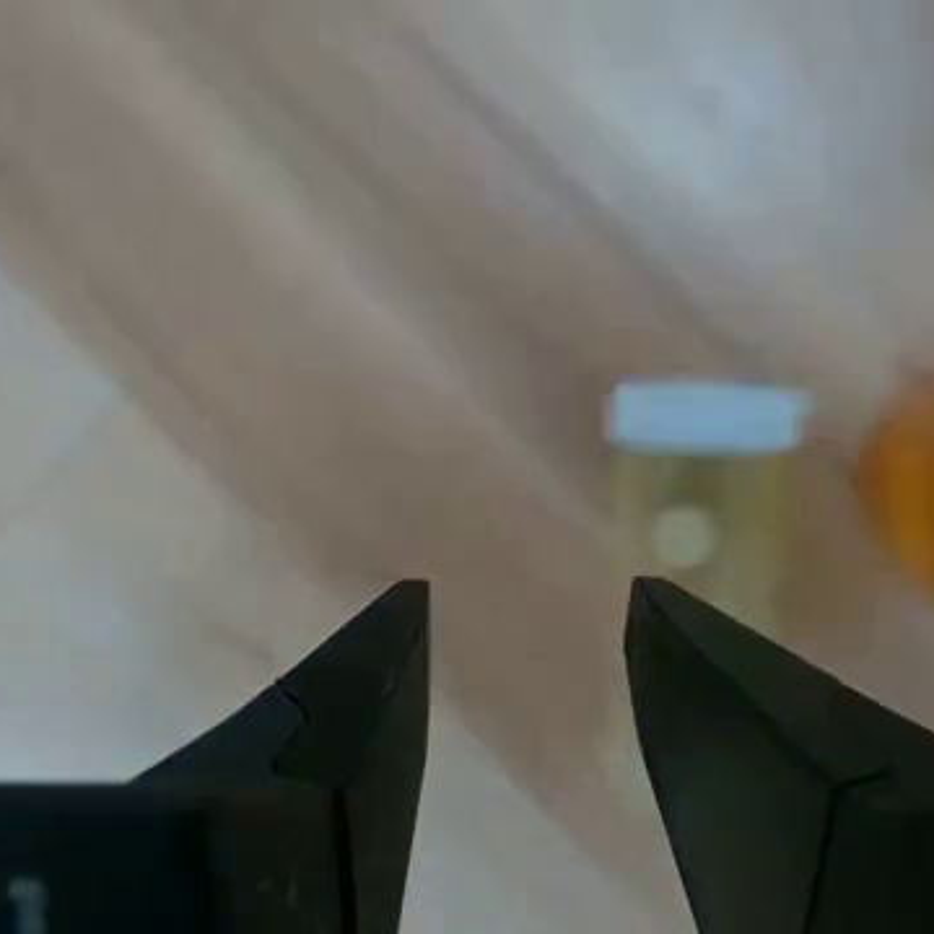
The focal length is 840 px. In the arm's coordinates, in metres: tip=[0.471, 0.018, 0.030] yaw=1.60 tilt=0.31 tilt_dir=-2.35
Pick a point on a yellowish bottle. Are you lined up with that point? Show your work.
Yellowish bottle: pixel (704, 481)
Spot straight below the gripper: (554, 559)
Offset right in the image ~ 0.023 m
Offset up in the image ~ 0.014 m
Image right, in the arm's axes = (cos(yaw), sin(yaw)) = (cos(1.60), sin(1.60)) = (-0.029, 1.000)
Image up, in the arm's axes = (-sin(yaw), cos(yaw)) = (-1.000, -0.029)
Move = offset right * image right + offset up * image up = 0.023 * (-0.029, 1.000) + 0.014 * (-1.000, -0.029) = (-0.015, 0.023) m
Target = tip + move = (0.471, 0.018) + (-0.015, 0.023) = (0.456, 0.041) m
Distance to move = sqrt((-0.015)**2 + 0.023**2) = 0.027 m
Lined up (within 0.02 m)? 0.027 >= 0.02, so no
